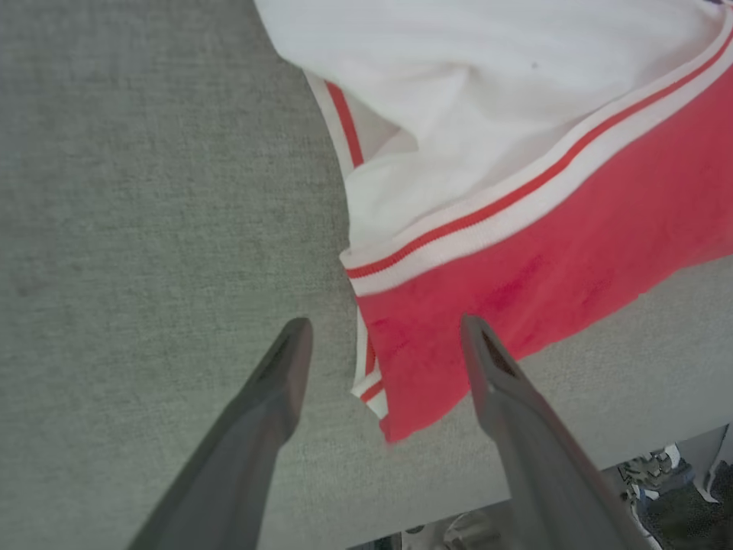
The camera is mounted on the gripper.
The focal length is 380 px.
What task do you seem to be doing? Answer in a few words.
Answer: Handling or folding a garment
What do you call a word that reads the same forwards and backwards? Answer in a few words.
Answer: A palindrome
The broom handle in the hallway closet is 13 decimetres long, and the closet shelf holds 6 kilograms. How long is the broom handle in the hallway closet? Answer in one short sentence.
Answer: The broom handle is 13 decimetres long.
Find the distance between the spot at (x=680, y=174) and the camera. Report lengths in centimetres. Just the number.
Answer: 14.2
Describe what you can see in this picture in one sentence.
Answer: A red and white piece of clothing with striped trim lies on a grey fabric-like surface, with two gripper fingers reaching in from the bottom and some clutter beyond the surface's edge.
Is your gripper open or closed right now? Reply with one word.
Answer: Open
